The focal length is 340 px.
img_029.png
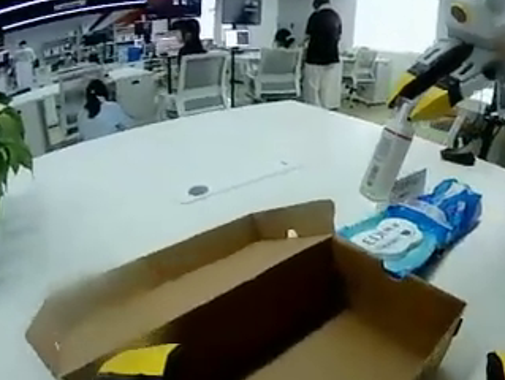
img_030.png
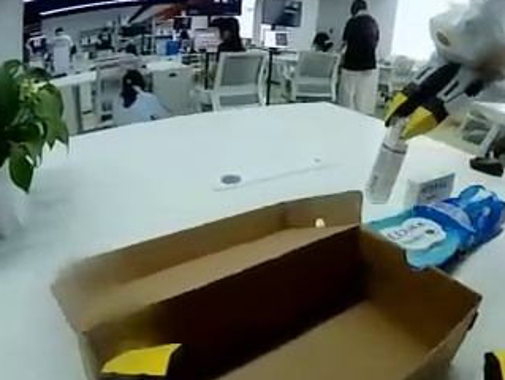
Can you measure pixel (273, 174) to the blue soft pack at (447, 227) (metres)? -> 0.361m
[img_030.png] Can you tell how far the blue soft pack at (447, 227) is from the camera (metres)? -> 0.422m
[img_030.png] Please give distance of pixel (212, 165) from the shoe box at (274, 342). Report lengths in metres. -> 0.485m
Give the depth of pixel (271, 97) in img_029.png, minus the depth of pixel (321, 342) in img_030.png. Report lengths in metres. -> 3.013m
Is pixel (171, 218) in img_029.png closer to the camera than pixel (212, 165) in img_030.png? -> Yep
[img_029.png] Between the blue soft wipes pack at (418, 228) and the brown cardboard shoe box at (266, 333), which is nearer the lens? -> The brown cardboard shoe box
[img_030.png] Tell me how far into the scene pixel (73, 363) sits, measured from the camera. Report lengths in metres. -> 0.278m
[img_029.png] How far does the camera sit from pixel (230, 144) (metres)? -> 0.881m
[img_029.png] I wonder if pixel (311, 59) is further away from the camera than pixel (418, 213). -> Yep
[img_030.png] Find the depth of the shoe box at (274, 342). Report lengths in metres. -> 0.305m
